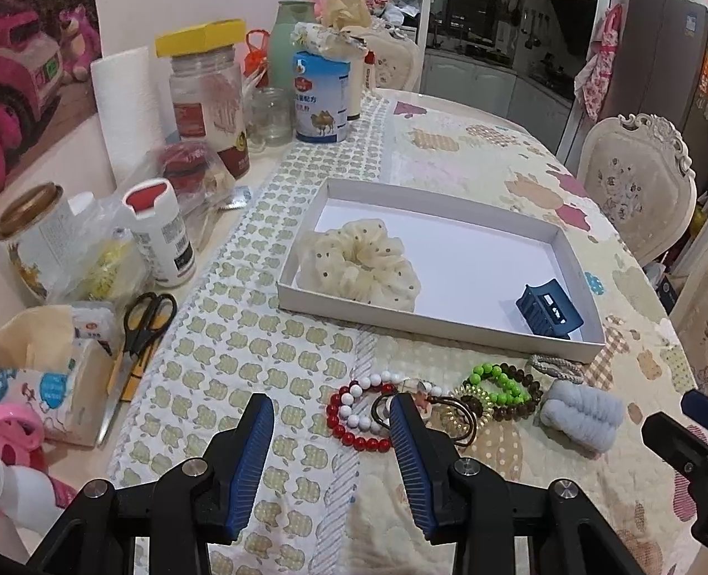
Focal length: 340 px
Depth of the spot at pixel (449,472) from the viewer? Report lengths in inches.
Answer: 2.9 inches.
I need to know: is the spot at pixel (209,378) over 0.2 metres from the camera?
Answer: Yes.
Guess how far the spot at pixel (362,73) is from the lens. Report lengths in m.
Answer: 0.628 metres.
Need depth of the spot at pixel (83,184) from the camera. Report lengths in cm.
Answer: 32.3 centimetres.
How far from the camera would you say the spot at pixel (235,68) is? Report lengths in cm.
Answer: 39.9 centimetres.
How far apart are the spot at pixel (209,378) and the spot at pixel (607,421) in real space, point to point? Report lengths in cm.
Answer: 34.9 centimetres.
